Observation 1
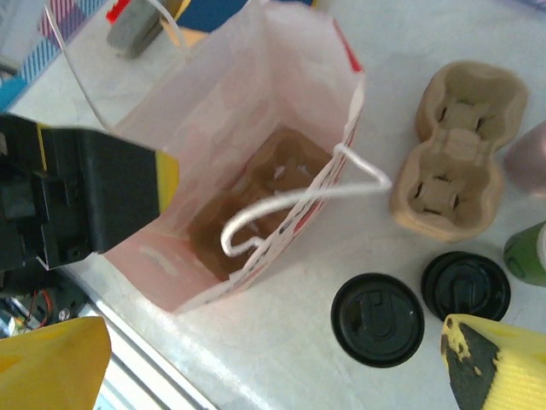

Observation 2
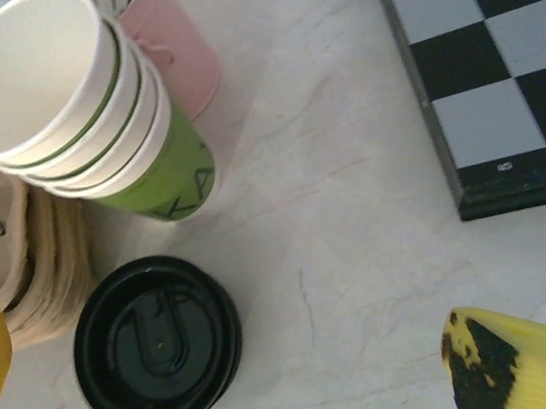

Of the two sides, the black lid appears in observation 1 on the right.
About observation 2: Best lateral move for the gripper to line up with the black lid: left.
